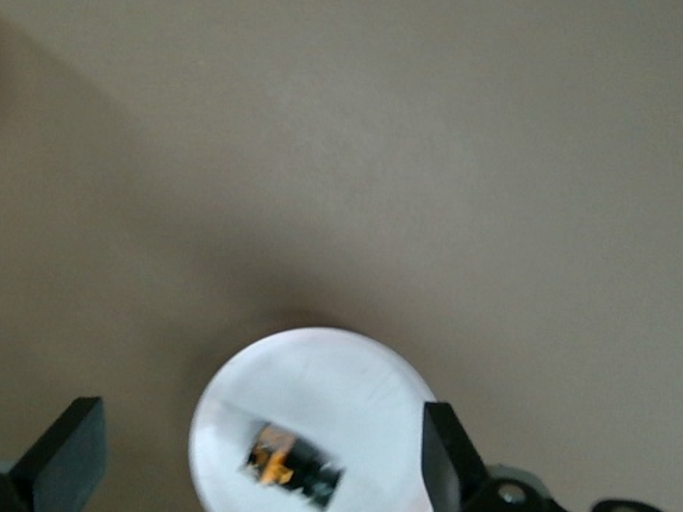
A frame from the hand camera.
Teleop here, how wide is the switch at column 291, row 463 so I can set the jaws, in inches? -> 1.4
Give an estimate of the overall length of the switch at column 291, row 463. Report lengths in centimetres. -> 6.5
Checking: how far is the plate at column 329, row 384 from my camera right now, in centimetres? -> 40.7
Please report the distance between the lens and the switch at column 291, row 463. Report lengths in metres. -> 0.377
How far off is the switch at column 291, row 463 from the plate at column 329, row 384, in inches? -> 2.4
